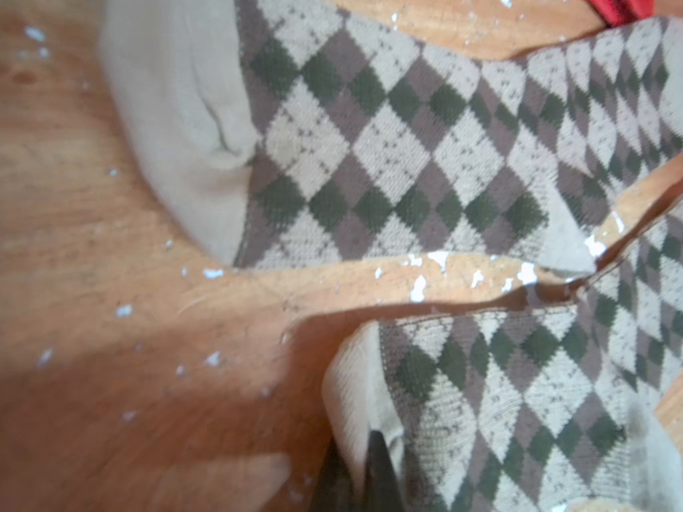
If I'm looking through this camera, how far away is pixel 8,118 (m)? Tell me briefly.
Measured from the camera, pixel 8,118 is 0.075 m away.

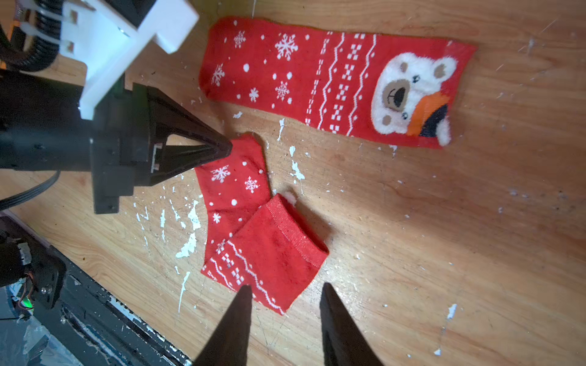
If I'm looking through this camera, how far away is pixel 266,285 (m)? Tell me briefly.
Measured from the camera, pixel 266,285 is 0.198 m away.

